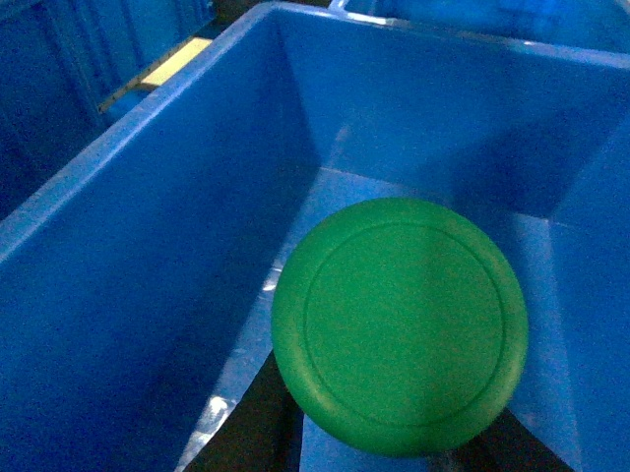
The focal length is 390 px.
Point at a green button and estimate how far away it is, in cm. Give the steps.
Pixel: (399, 325)
Endpoints: (272, 327), (528, 327)
Span in pixels = 528 - 272 = 256 px
Real span: about 4.2 cm
Depth = focal length * real span / span in pixels = 390 * 4.2 / 256 = 6.4 cm
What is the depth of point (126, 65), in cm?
57.1
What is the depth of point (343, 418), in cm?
6.1
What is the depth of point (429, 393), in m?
0.060
